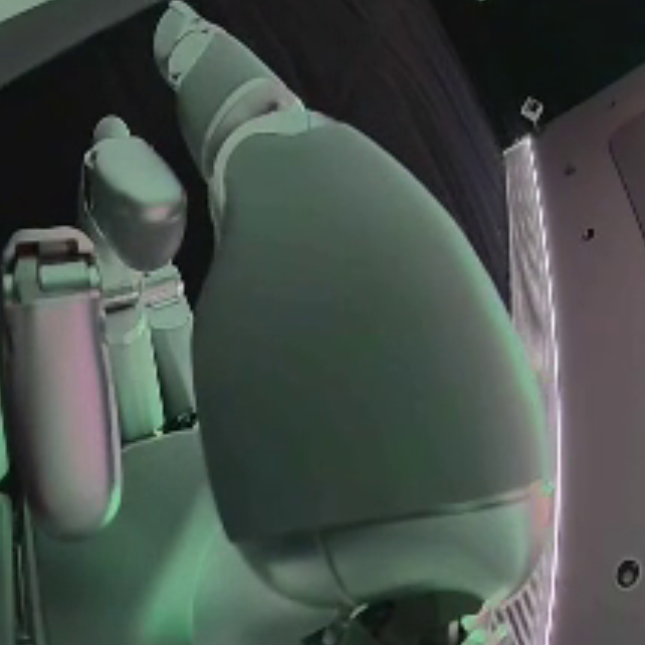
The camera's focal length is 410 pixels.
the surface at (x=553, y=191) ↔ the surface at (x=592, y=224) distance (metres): 0.43
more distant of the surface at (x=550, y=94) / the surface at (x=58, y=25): surface at (x=550, y=94)
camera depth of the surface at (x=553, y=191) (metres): 2.42
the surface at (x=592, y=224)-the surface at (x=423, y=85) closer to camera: surface at (x=423, y=85)
